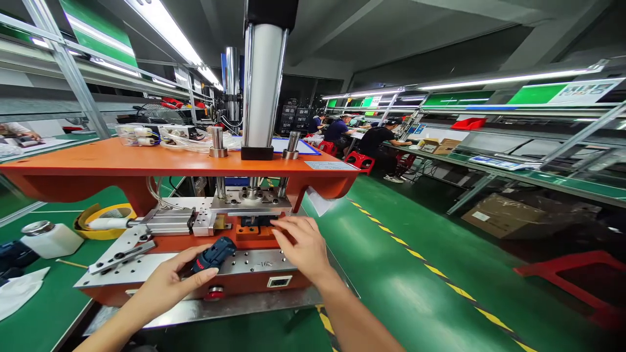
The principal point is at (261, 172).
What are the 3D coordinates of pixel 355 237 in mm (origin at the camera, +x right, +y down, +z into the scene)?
(840, 778, 1386)

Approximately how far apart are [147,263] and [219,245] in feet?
0.542

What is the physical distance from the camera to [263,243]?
1.095 feet

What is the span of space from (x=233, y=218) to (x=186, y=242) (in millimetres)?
119

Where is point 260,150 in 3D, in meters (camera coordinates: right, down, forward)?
(-0.002, -0.045, 0.234)

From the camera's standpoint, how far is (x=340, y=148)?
3.297 meters

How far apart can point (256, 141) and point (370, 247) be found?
1.645 m

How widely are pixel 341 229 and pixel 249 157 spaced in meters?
1.641

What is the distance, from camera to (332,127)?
3.097 meters

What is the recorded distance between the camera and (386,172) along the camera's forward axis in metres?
2.707

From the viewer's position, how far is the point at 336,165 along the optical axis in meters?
0.242

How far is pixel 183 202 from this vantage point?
0.482 metres

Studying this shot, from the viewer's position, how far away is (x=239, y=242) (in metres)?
0.336

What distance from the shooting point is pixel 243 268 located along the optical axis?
0.976 feet

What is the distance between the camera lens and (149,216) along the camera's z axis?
33.6 centimetres

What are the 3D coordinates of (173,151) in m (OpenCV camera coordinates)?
(-0.152, -0.047, 0.266)
